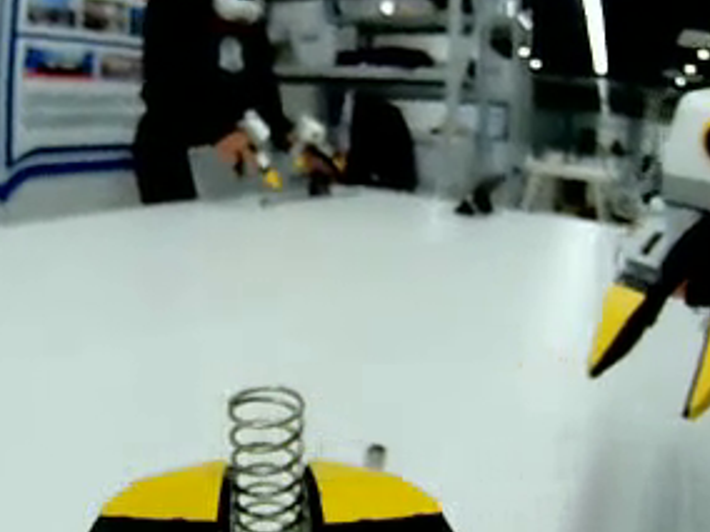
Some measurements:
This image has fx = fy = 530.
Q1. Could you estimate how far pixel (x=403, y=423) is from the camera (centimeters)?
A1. 41.3

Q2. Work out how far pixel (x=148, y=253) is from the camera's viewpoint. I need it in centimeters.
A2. 80.4

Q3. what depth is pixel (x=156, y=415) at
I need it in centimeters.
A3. 37.7

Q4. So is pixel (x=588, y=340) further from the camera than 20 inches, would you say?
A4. Yes.

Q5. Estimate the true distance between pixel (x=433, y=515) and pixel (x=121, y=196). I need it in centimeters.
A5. 266.4

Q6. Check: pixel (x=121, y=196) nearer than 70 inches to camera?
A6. No.

